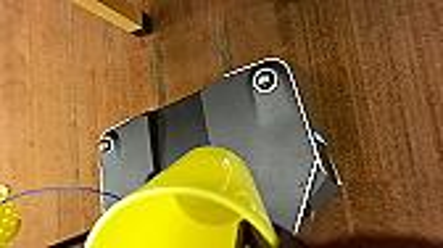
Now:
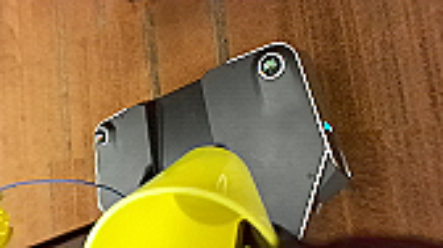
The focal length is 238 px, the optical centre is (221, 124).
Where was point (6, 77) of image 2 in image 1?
[16, 102]
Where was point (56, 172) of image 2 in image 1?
[64, 200]
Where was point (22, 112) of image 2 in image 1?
[31, 137]
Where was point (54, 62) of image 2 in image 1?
[63, 90]
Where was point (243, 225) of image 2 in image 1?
on the gripper
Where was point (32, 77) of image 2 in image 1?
[42, 104]
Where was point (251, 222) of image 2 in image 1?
on the gripper
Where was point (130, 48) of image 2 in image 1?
[138, 82]
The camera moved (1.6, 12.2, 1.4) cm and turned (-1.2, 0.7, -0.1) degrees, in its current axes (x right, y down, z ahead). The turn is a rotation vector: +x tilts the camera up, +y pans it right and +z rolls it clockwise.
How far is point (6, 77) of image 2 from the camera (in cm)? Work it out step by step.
Match in image 1: (16, 102)
Lens distortion: small
Corrected for the turn = (16, 102) rotated by (1.2, -0.7, 0.1) degrees = (10, 96)
Parallax in y = 96 − 77 = 19 px
Pixels from centre = 96 − 124 = -28 px
Depth = (focal length × move down − pixels from centre × move ahead) ÷ parallax = (238 × 12.2 − (-28) × 1.4) ÷ 19 = (2903.6 − (-39.2)) ÷ 19 = 2942.8 ÷ 19 = 154.9 cm
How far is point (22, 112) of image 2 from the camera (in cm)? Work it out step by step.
Match in image 1: (31, 137)
Lens distortion: small
Corrected for the turn = (31, 137) rotated by (1.2, -0.7, 0.1) degrees = (26, 132)
Parallax in y = 132 − 112 = 20 px
Pixels from centre = 132 − 124 = 8 px
Depth = (focal length × move down − pixels from centre × move ahead) ÷ parallax = (238 × 12.2 − 8 × 1.4) ÷ 20 = (2903.6 − 11.2) ÷ 20 = 2892.4 ÷ 20 = 144.6 cm
